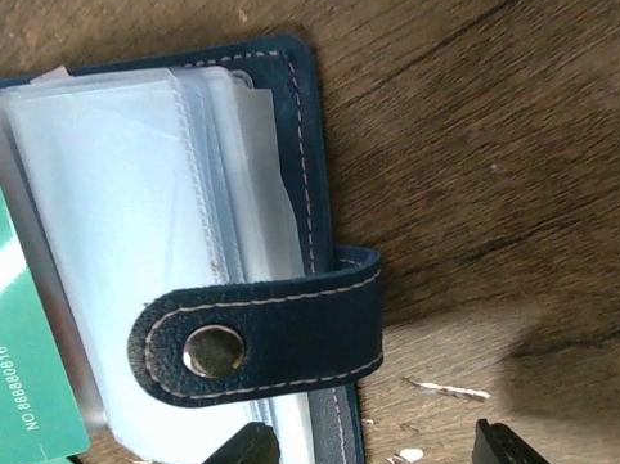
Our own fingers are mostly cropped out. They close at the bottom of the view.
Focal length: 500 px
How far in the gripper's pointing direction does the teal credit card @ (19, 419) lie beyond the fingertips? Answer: 0.032 m
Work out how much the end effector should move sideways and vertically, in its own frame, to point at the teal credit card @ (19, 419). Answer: left by 0.096 m, down by 0.021 m
